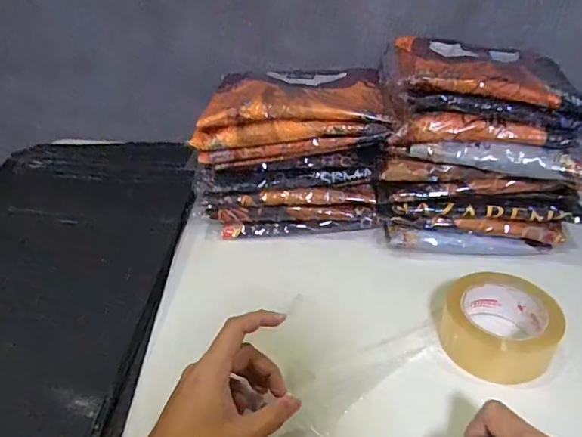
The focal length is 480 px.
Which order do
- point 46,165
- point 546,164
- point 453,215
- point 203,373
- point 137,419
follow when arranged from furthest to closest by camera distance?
point 46,165 > point 453,215 > point 546,164 > point 137,419 > point 203,373

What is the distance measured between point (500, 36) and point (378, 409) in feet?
1.807

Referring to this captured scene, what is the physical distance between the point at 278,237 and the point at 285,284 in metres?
0.066

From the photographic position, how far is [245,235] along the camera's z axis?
64.1 cm

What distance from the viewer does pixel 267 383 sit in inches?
16.56

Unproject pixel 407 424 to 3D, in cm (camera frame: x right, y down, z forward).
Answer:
(10.6, 18.6, 43.1)

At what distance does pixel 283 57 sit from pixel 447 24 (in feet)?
0.795

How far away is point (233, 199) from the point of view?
0.632 m

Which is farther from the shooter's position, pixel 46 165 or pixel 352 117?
pixel 46 165

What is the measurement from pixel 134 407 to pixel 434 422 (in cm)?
27.6

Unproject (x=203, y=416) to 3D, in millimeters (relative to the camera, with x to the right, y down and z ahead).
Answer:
(-66, 149, 358)

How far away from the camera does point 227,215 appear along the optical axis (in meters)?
0.638

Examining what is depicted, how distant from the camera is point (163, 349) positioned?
0.504m

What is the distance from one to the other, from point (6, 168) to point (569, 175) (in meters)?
0.765

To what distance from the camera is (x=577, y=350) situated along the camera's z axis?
20.34 inches

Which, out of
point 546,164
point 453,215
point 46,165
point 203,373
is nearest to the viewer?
point 203,373

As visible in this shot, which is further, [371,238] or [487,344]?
[371,238]

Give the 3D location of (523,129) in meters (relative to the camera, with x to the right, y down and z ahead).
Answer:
(0.268, -0.102, 0.550)

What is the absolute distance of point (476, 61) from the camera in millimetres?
601

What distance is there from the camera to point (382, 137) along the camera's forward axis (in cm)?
57.9

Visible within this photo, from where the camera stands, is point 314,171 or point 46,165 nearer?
point 314,171

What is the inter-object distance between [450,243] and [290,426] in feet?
1.059

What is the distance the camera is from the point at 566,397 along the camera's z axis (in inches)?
19.51
